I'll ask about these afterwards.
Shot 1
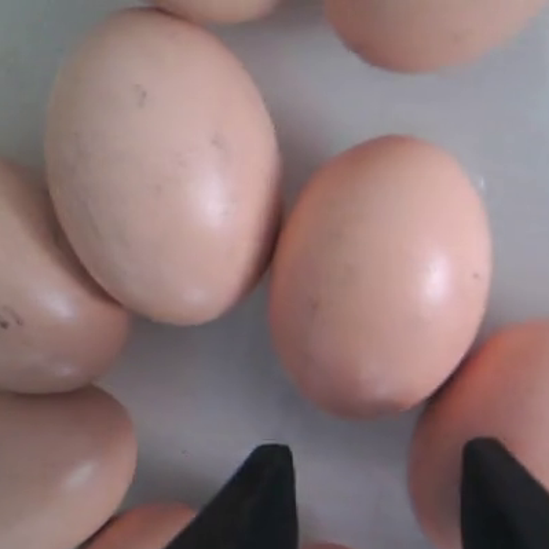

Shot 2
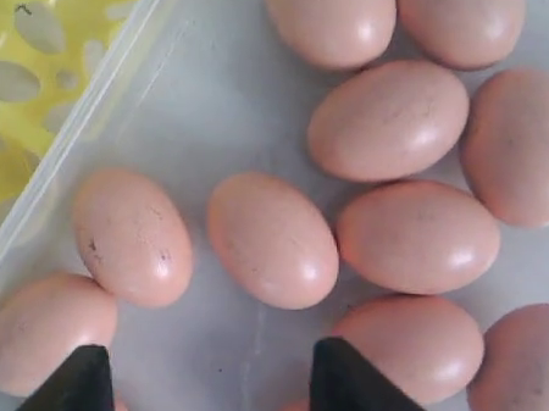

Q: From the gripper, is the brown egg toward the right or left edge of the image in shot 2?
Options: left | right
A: right
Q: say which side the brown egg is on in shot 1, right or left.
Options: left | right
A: left
